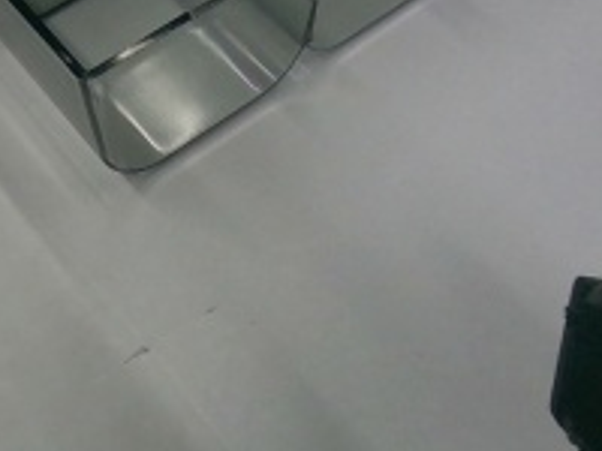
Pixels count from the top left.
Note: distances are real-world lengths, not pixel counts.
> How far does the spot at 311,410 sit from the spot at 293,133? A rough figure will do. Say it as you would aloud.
Three inches
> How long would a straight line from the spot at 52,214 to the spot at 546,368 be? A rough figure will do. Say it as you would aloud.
Five inches
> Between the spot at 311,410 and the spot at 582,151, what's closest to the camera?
The spot at 311,410
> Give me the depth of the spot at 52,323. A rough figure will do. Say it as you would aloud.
Six inches
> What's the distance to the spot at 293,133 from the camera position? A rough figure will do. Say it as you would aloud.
Seven inches
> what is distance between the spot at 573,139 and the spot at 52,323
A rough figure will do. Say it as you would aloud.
Five inches
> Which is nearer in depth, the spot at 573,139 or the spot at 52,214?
The spot at 52,214
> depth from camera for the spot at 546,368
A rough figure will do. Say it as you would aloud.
Six inches
